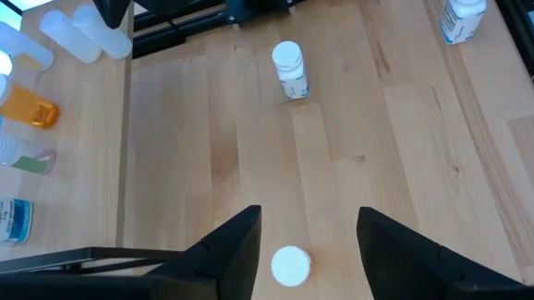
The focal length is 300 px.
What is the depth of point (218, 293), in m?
0.061
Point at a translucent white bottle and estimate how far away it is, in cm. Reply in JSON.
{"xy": [10, 151], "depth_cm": 32.3}
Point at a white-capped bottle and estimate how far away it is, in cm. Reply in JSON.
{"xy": [462, 14], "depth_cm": 38.9}
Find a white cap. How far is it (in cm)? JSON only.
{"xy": [292, 261], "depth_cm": 34.4}
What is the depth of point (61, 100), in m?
0.396
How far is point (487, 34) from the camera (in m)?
0.434
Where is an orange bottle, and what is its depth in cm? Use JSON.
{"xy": [10, 100], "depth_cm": 33.6}
